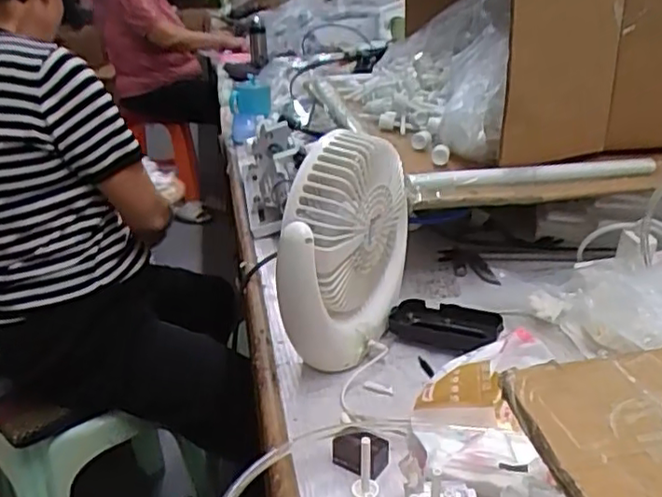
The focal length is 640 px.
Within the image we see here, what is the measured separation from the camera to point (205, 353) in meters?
1.00

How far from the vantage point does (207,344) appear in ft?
3.30

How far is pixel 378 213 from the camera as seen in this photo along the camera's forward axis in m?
0.60

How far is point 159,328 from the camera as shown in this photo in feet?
3.24

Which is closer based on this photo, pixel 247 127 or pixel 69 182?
pixel 69 182

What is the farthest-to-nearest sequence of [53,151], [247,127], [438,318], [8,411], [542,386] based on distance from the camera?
[247,127] > [8,411] > [53,151] > [438,318] > [542,386]

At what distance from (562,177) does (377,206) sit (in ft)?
0.90

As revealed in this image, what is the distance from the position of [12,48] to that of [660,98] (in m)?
0.86

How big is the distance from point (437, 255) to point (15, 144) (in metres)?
0.58

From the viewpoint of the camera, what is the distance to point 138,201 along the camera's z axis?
0.96 meters

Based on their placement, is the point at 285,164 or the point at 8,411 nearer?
the point at 285,164

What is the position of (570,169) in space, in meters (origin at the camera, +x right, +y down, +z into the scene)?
(0.282, -0.093, 0.755)

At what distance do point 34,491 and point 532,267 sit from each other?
2.734 feet

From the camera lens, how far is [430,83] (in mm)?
947

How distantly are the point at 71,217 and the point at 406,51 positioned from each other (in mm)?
645

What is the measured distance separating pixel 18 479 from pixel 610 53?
1.04 m

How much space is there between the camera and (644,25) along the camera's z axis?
769 millimetres

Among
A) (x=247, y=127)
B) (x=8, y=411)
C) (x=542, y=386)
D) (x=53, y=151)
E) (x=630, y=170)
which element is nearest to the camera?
(x=542, y=386)

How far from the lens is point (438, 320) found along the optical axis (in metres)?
0.67

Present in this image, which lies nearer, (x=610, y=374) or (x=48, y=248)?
(x=610, y=374)

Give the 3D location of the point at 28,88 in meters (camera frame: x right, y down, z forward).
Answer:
(-0.395, -0.210, 0.848)

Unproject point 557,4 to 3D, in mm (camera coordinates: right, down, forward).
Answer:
(246, -266, 696)

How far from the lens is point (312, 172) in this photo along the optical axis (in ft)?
1.78
